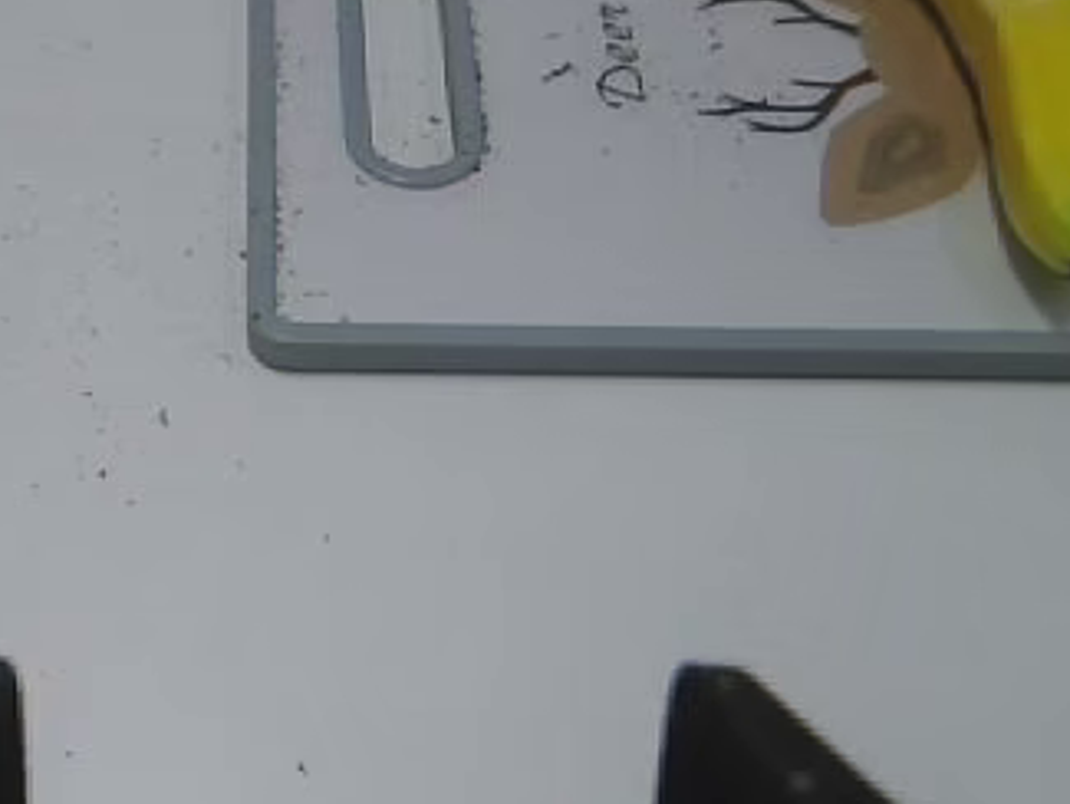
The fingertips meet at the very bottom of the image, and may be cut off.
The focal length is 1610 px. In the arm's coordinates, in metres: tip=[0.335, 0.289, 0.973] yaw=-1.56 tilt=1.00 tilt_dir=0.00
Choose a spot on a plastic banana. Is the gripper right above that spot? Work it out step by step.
Plastic banana: pixel (1015, 4)
Going straight down, the gripper lands: below the image
Offset right in the image ≈ 0.195 m
Offset up in the image ≈ 0.306 m
Image right, in the arm's axes = (cos(yaw), sin(yaw)) = (cos(-1.56), sin(-1.56)) = (0.011, -1.000)
Image up, in the arm's axes = (-sin(yaw), cos(yaw)) = (1.000, 0.011)
Move = offset right × image right + offset up × image up = 0.195 × (0.011, -1.000) + 0.306 × (1.000, 0.011) = (0.308, -0.192) m
New position = tip + move = (0.335, 0.289) + (0.308, -0.192) = (0.643, 0.097) m
Distance to move = √(0.308² + (-0.192)²) = 0.363 m
Lined up (within 0.02 m)? 0.363 ≥ 0.02, so no
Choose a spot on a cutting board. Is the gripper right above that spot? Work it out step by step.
Cutting board: pixel (650, 169)
Going straight down, the gripper lands: below the image
Offset right in the image ≈ 0.096 m
Offset up in the image ≈ 0.269 m
Image right, in the arm's axes = (cos(yaw), sin(yaw)) = (cos(-1.56), sin(-1.56)) = (0.011, -1.000)
Image up, in the arm's axes = (-sin(yaw), cos(yaw)) = (1.000, 0.011)
Move = offset right × image right + offset up × image up = 0.096 × (0.011, -1.000) + 0.269 × (1.000, 0.011) = (0.270, -0.093) m
New position = tip + move = (0.335, 0.289) + (0.270, -0.093) = (0.605, 0.196) m
Distance to move = √(0.270² + (-0.093)²) = 0.286 m
Lined up (within 0.02 m)? 0.286 ≥ 0.02, so no
